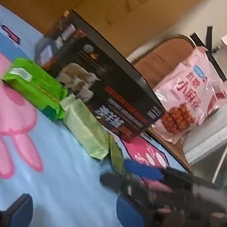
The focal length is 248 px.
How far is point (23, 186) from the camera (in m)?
0.178
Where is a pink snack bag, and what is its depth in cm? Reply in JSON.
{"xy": [189, 99], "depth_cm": 52.7}
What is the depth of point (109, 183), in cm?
26.1
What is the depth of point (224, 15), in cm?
47.4
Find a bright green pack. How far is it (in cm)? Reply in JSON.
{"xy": [35, 86], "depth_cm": 24.3}
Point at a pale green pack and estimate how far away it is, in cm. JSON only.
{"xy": [85, 126], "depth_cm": 26.4}
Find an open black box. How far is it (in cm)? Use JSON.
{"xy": [106, 89], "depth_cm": 31.6}
